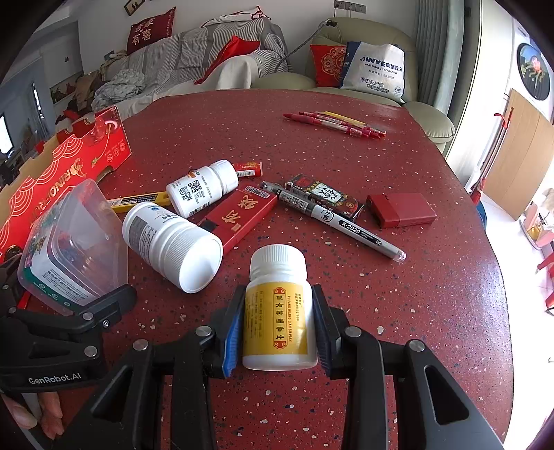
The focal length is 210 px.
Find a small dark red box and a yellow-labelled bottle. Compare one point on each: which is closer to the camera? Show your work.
Small dark red box: pixel (395, 210), depth ≈ 16.3 cm
Yellow-labelled bottle: pixel (279, 333), depth ≈ 8.3 cm
Compare the depths: 8.3 < 16.3
Closer: yellow-labelled bottle
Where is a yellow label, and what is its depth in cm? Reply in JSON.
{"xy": [274, 306], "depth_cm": 9.1}
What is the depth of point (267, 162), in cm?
22.3
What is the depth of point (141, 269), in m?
0.139
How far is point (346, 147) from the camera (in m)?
0.250
